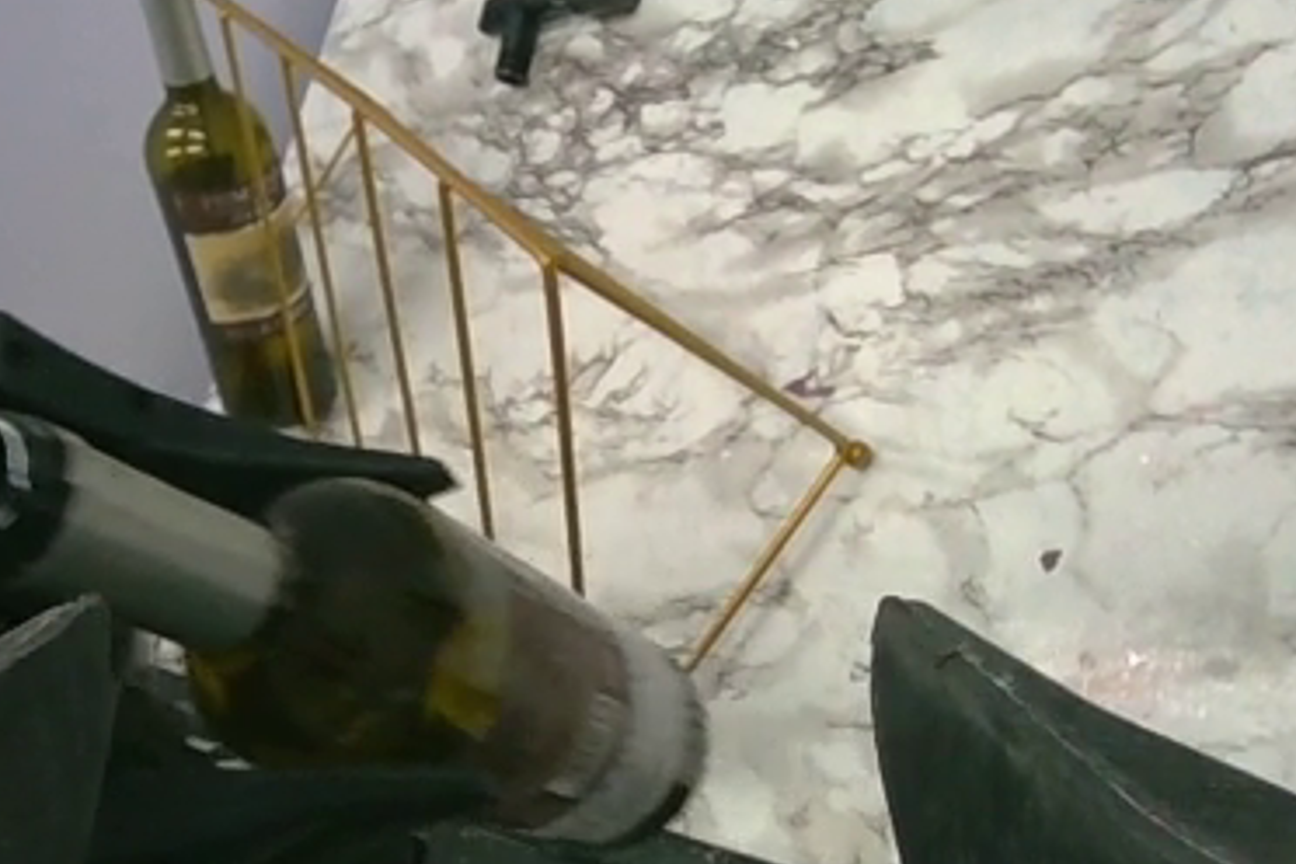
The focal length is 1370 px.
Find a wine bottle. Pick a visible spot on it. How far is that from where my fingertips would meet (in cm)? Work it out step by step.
Where the fingertips would meet: at (486, 639), depth ≈ 14.9 cm
Wine bottle: at (357, 632), depth ≈ 30.0 cm
Ahead = object depth - fingertip depth = 30.0 - 14.9 = 15.1 cm
Right of the fingertips ≈ -3.4 cm
Down from the fingertips ≈ 1.8 cm
Straight-line distance = sqrt(ahead^2 + right^2 + down^2) = sqrt(15.1^2 + (-3.4)^2 + 1.8^2) = 15.6 cm
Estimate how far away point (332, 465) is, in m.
0.329
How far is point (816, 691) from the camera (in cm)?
57.5
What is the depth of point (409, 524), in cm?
31.5
